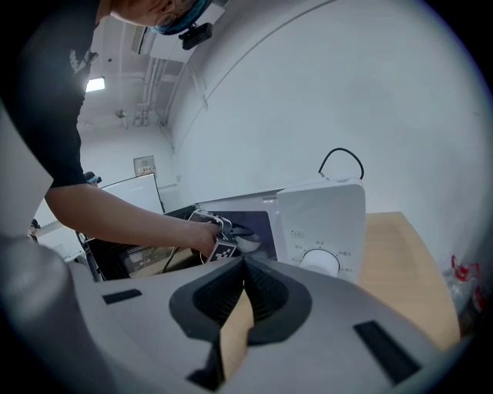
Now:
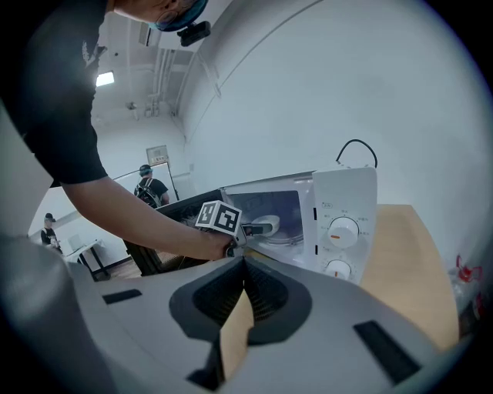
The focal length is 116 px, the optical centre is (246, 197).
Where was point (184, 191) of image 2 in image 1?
[170, 204]
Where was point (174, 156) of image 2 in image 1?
[161, 167]
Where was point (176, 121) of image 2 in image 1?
[165, 132]
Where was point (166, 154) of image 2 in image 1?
[153, 164]
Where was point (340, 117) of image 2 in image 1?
[323, 127]
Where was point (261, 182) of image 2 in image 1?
[231, 200]
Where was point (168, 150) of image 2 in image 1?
[155, 160]
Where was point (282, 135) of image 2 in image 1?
[266, 147]
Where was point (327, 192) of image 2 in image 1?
[297, 218]
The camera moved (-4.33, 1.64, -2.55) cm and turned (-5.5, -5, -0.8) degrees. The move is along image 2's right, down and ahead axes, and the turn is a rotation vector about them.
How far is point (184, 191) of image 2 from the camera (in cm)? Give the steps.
Match in image 1: (170, 204)
Lens distortion: too large to triangulate
Depth by eye ≈ 234.0 cm
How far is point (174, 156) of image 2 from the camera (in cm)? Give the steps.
Match in image 1: (161, 167)
Lens distortion: too large to triangulate
Depth by eye ≈ 220.1 cm
